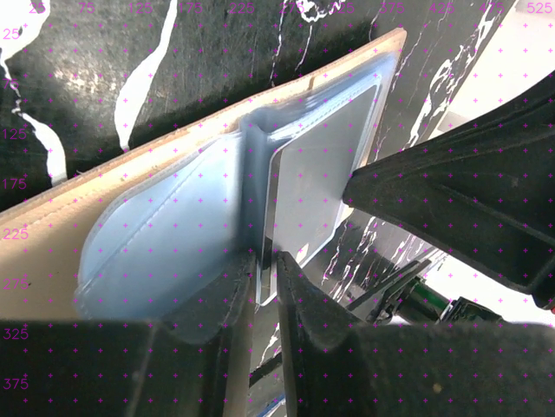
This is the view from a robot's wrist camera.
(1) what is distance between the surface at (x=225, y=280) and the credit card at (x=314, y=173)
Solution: My estimate is 2.0 inches.
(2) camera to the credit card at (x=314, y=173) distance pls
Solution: Around 5.2 inches.
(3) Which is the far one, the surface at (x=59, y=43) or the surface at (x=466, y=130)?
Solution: I'd go with the surface at (x=466, y=130).
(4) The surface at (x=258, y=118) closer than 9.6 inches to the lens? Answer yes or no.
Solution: yes
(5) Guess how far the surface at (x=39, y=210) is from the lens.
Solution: Roughly 2.9 inches from the viewpoint.
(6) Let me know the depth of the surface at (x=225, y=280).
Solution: Approximately 4.2 inches.
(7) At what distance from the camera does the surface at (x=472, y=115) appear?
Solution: Close to 10.1 inches.
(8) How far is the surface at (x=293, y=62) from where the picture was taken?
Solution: Close to 4.6 inches.
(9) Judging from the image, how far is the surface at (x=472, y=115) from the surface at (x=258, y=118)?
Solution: Approximately 8.1 inches.
